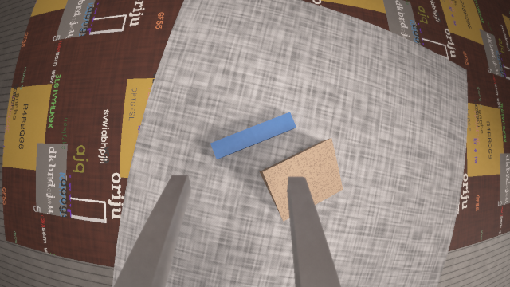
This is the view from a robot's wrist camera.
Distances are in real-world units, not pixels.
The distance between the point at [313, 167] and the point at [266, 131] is 5.8 cm.
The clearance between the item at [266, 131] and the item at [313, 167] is 2.4 cm.
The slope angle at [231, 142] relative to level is 0 degrees.
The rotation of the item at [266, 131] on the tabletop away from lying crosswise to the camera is 22 degrees.
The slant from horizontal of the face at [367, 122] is 0 degrees.
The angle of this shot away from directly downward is 7 degrees.
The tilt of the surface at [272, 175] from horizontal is 29 degrees.
